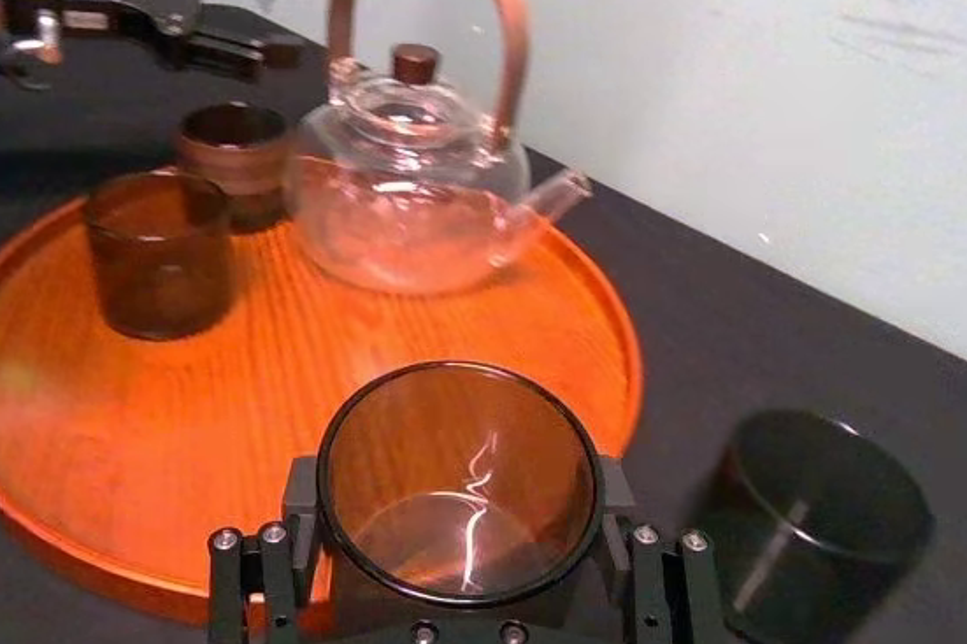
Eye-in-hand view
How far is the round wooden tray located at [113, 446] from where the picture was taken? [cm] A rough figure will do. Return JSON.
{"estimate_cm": 28}
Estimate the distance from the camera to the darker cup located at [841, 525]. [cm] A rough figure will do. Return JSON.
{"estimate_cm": 26}
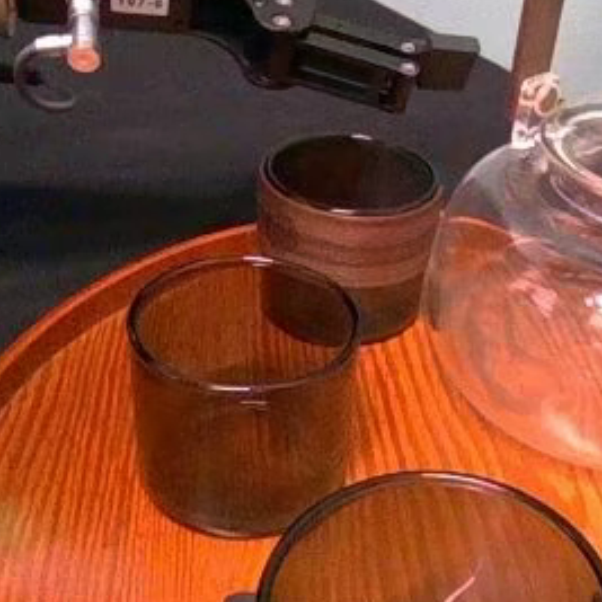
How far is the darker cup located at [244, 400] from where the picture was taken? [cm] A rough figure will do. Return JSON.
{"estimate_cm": 23}
